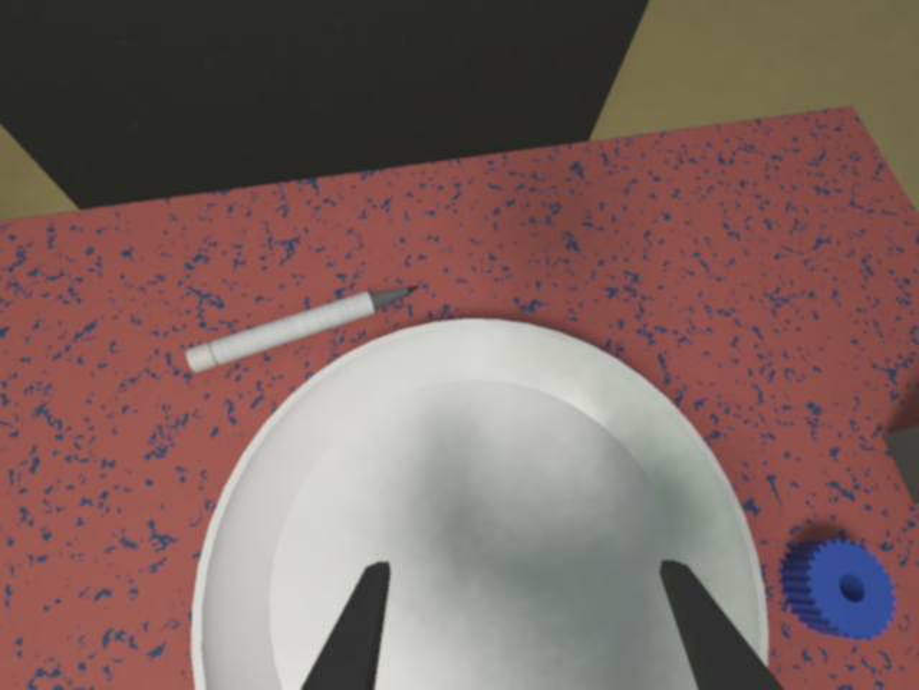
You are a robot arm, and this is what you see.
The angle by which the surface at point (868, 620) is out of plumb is 90 deg.
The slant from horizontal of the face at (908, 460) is 90 deg.
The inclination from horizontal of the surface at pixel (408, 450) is 0 deg.
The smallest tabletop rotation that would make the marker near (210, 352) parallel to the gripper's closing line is 22 deg.
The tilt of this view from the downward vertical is 22 deg.
